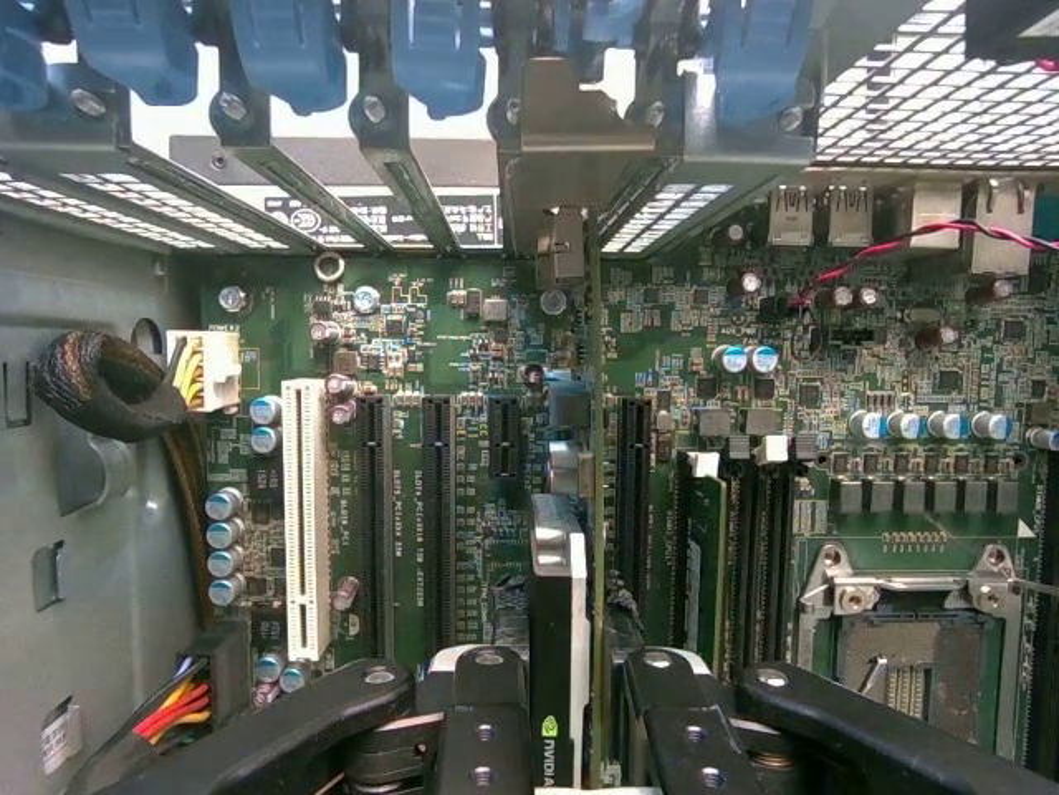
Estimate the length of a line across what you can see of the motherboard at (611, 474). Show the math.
Physical size: about 27.4 cm
Endpoints: (208, 443), (1043, 509)
Apparent size = sqrt((1043 - 208)^2 + (509 - 443)^2) = 838 px
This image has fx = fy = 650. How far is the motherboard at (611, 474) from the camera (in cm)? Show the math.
Distance = focal length * physical size / apparent size = 650 * 27.4 / 838 = 21.3 cm
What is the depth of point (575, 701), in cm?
13.0
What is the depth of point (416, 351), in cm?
20.6
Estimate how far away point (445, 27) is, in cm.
8.1
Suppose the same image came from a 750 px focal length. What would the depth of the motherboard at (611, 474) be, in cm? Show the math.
Distance = focal length * physical size / apparent size = 750 * 27.4 / 838 = 24.5 cm
